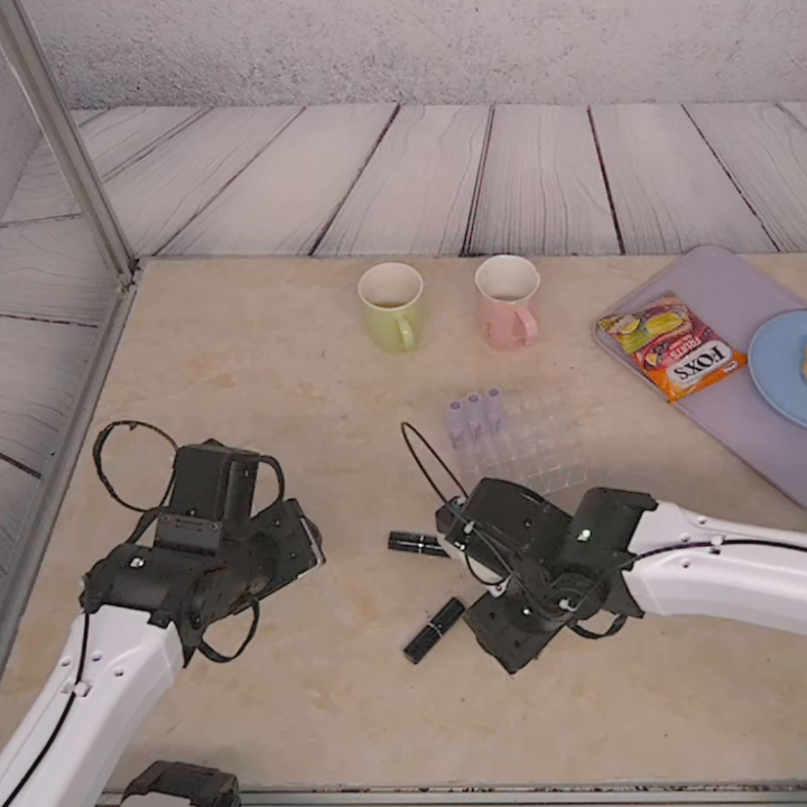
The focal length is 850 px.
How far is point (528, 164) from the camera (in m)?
1.147
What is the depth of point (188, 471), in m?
0.634
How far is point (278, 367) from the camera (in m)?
1.117
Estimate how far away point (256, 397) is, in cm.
109.2
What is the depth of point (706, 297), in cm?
118.3
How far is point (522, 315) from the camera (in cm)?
104.7
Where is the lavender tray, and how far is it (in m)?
(739, 298), 1.187 m
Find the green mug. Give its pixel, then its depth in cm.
(390, 291), 108.3 cm
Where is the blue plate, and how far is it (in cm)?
(775, 363), 108.8 cm
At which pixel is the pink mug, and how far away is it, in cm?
(507, 285), 108.0 cm
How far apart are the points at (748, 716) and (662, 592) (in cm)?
38.0
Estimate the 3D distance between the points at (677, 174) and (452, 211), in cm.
31.7
